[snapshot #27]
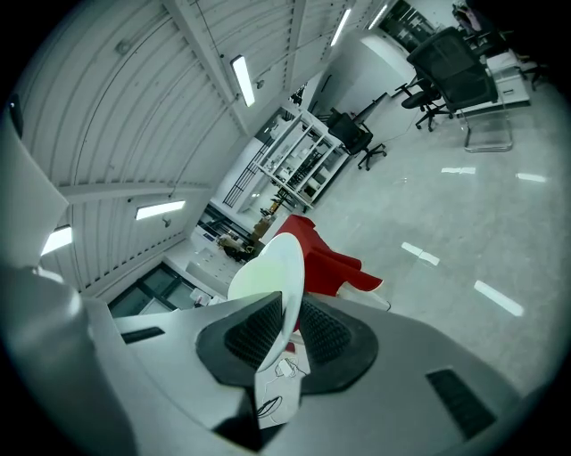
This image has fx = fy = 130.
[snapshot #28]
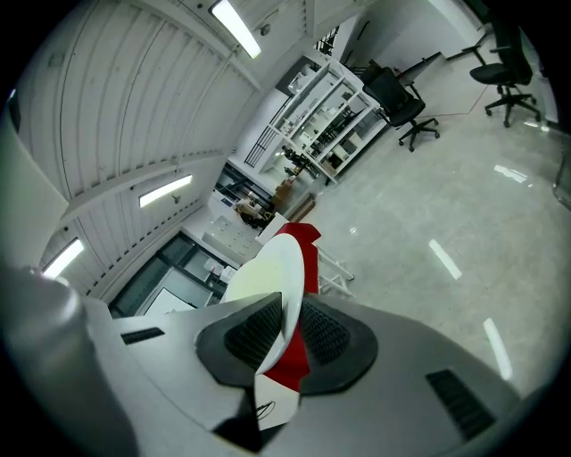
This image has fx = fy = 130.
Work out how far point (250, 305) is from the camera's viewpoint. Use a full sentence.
The photo places point (250, 305) at a depth of 82 mm.
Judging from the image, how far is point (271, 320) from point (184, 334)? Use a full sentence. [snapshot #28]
The direct distance between point (271, 320) and point (184, 334) works out to 63 mm.
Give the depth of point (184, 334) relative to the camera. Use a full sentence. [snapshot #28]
Relative to the camera, point (184, 334) sits at a depth of 46 mm.
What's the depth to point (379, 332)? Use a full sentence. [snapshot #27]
Point (379, 332) appears at a camera distance of 50 mm.
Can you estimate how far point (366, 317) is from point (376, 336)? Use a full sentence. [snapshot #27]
The straight-line distance between point (376, 336) and point (366, 317) is 16 mm.
